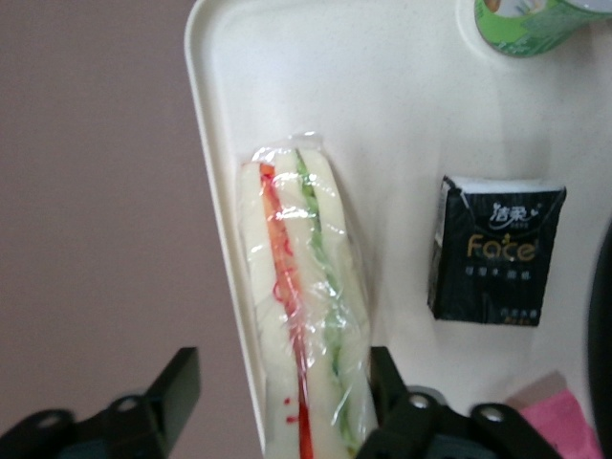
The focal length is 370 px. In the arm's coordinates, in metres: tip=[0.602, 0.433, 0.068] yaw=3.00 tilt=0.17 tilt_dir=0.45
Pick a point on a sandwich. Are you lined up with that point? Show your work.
Sandwich: at (303, 306)
Spot straight below the gripper: (287, 356)
Error right in the image ≈ 0.009 m
Error up in the image ≈ 0.024 m
Image right, in the arm's axes = (cos(yaw), sin(yaw)) = (cos(3.00), sin(3.00)) = (-0.990, 0.141)
Image up, in the arm's axes = (-sin(yaw), cos(yaw)) = (-0.141, -0.990)
Move = error right * image right + error up * image up = 0.009 * (-0.990, 0.141) + 0.024 * (-0.141, -0.990) = (-0.012, -0.022) m
Target = tip + move = (0.602, 0.433) + (-0.012, -0.022) = (0.590, 0.411) m
Length of the move = sqrt((-0.012)^2 + (-0.022)^2) = 0.025 m
Lined up (within 0.02 m)? 0.025 >= 0.02, so no
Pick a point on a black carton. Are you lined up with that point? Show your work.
Black carton: at (494, 251)
Spot straight below the gripper: (287, 356)
Error right in the image ≈ 0.094 m
Error up in the image ≈ 0.037 m
Image right, in the arm's axes = (cos(yaw), sin(yaw)) = (cos(3.00), sin(3.00)) = (-0.990, 0.141)
Image up, in the arm's axes = (-sin(yaw), cos(yaw)) = (-0.141, -0.990)
Move = error right * image right + error up * image up = 0.094 * (-0.990, 0.141) + 0.037 * (-0.141, -0.990) = (-0.098, -0.023) m
Target = tip + move = (0.602, 0.433) + (-0.098, -0.023) = (0.504, 0.410) m
Length of the move = sqrt((-0.098)^2 + (-0.023)^2) = 0.101 m
Lined up (within 0.02 m)? 0.101 >= 0.02, so no
